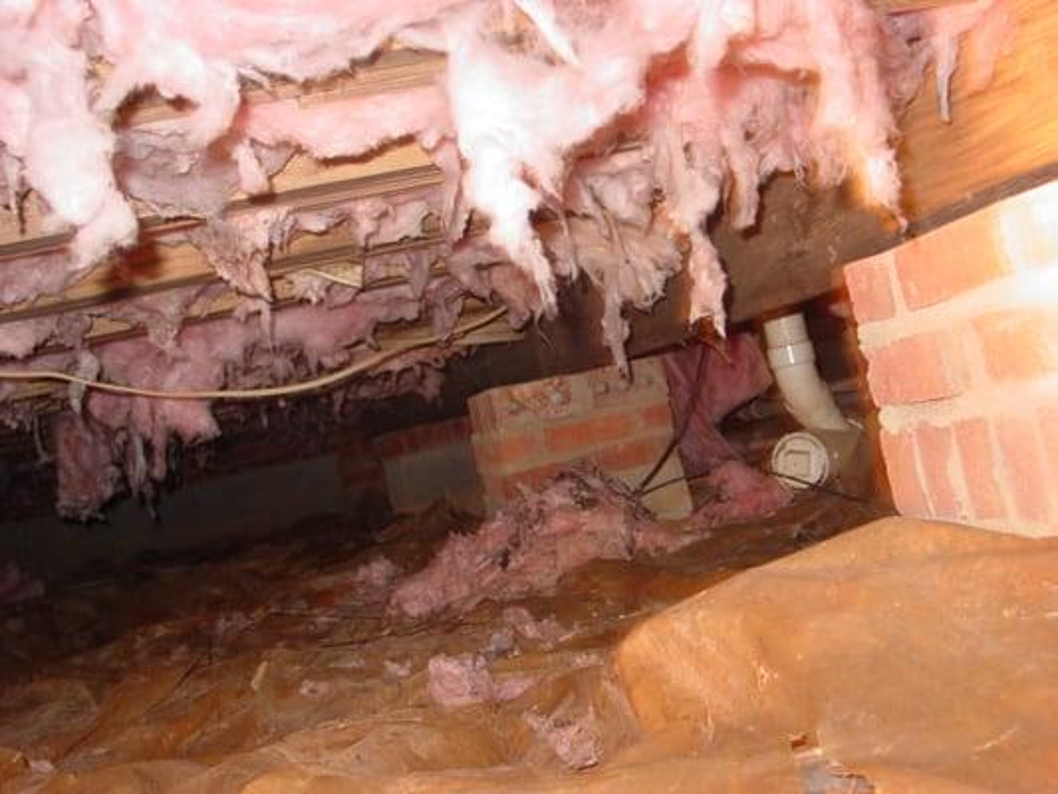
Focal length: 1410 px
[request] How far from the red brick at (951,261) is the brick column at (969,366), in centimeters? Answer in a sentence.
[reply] Taking depth into account, the brick column at (969,366) and the red brick at (951,261) are 10.7 centimeters apart.
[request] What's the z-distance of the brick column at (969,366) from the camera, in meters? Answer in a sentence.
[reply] The z-distance from the camera to the brick column at (969,366) is 1.411 meters.
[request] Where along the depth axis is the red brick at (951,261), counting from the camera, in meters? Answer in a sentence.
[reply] In camera coordinates, the red brick at (951,261) has a depth of 1.413 meters.
